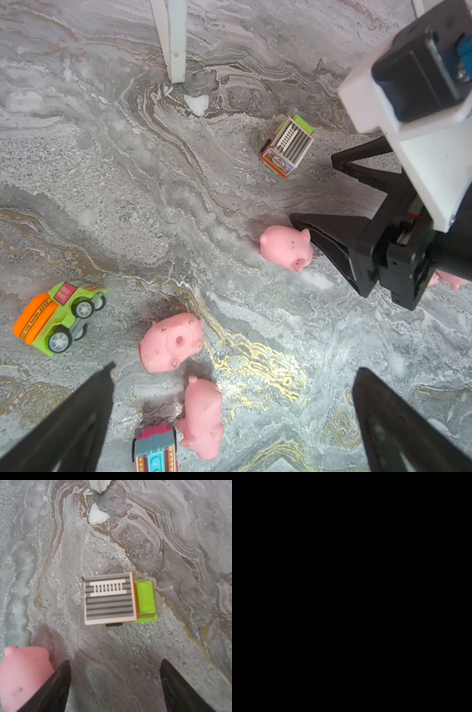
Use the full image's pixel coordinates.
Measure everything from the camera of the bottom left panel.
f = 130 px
Q: What left/right and up/down correction puts the brown-green truck at (109, 598) dead ahead of the jaws? Measure in meters. No need to be exact.
A: left by 0.00; up by 0.05
